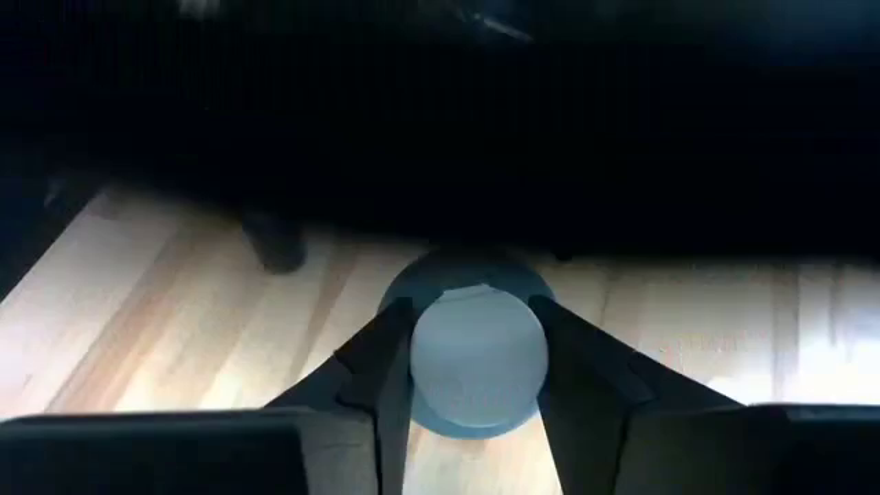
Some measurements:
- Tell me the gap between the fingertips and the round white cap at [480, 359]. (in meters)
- 0.025m
